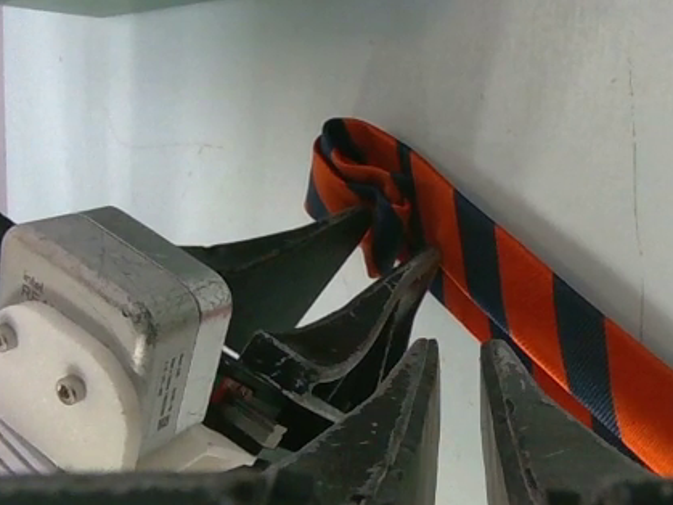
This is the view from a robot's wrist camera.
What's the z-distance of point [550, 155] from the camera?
25.0cm.
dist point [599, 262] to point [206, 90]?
28.4cm.
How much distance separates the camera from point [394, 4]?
30.9cm.
